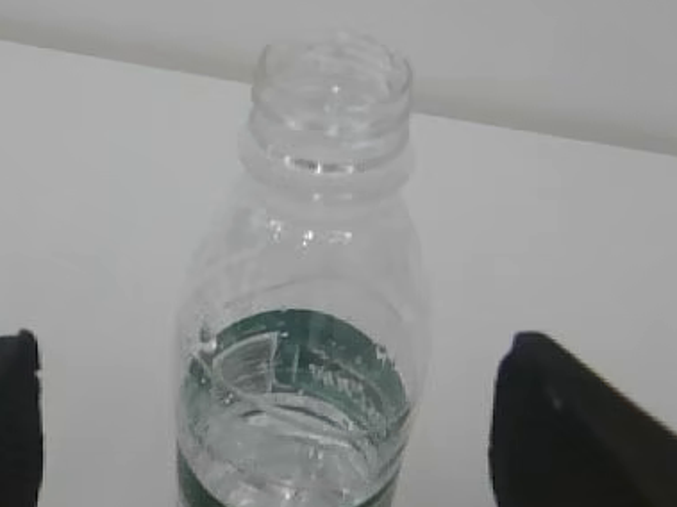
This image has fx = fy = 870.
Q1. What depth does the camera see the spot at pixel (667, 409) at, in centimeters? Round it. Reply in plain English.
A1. Measured from the camera, the spot at pixel (667, 409) is 34 cm away.

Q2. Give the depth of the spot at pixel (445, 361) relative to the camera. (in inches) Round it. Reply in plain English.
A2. In camera coordinates, the spot at pixel (445, 361) has a depth of 14 in.

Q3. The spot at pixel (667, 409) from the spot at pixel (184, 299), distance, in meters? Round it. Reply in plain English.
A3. Between the spot at pixel (667, 409) and the spot at pixel (184, 299), the distance is 0.19 m.

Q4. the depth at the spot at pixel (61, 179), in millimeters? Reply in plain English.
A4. Measured from the camera, the spot at pixel (61, 179) is 401 mm away.

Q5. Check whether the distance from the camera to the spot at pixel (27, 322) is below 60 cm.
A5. Yep

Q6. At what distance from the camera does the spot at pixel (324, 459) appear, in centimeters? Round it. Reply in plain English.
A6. From the lens, the spot at pixel (324, 459) is about 20 cm away.

